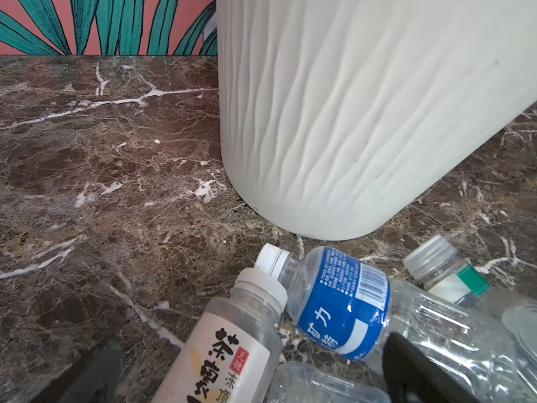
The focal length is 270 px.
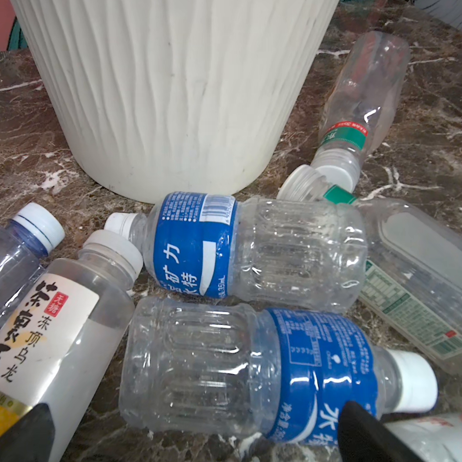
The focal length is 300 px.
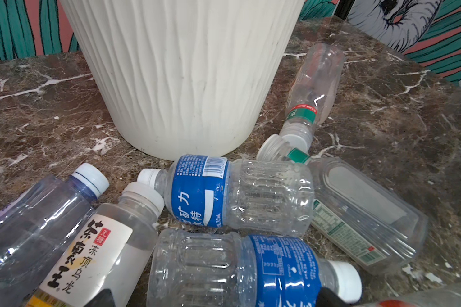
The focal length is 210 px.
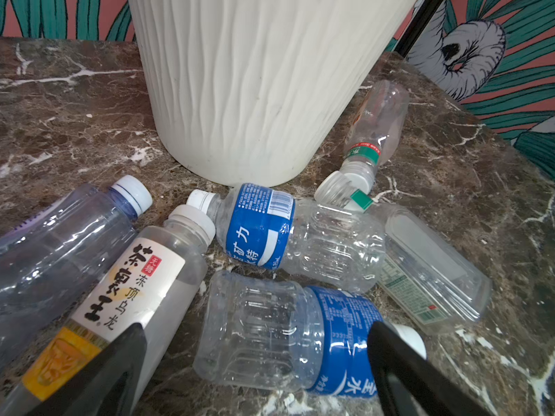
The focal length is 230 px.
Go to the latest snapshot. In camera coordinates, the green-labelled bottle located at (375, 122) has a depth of 31.2 centimeters.
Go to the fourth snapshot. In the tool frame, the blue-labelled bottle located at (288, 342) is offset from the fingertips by 2.2 centimeters right, 4.7 centimeters down and 2.9 centimeters forward.
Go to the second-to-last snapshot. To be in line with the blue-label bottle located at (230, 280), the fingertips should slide 1.3 centimeters right.
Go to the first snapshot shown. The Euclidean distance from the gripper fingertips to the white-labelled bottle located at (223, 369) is 6.4 centimeters.
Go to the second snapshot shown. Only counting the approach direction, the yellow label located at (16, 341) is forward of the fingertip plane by 4.5 centimeters.
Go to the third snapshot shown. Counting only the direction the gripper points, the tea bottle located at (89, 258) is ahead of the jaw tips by 4.4 centimeters.
